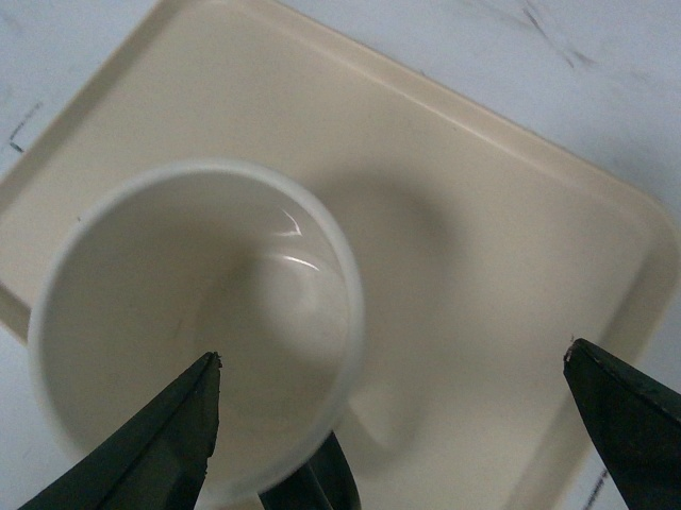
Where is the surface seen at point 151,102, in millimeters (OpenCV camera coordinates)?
(-109, -91, 242)

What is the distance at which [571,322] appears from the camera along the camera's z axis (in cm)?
19.1

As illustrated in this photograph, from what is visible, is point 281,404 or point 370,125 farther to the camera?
point 370,125

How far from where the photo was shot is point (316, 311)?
195 millimetres

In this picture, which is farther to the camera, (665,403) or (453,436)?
(453,436)

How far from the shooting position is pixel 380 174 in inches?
8.61

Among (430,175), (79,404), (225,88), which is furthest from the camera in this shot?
(225,88)

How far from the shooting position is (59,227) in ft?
0.731

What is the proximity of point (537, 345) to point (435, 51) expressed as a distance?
0.551 feet

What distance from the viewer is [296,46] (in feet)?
0.803

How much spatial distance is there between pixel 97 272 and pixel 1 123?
0.181 meters

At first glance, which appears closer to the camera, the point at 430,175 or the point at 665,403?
the point at 665,403

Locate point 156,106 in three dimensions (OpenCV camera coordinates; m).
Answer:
(-0.105, -0.088, 0.241)

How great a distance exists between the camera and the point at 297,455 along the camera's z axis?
11.1 cm

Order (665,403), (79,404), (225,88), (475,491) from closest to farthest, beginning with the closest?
(665,403)
(79,404)
(475,491)
(225,88)

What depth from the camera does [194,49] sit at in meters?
0.251

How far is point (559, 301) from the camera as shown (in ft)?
0.635

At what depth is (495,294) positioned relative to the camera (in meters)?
0.197

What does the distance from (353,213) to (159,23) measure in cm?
17.1

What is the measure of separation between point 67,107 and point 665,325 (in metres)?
0.323

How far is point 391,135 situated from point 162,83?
0.451 ft

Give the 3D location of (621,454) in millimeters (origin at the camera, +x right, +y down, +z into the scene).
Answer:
(56, 39, 83)

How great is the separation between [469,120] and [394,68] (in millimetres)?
51
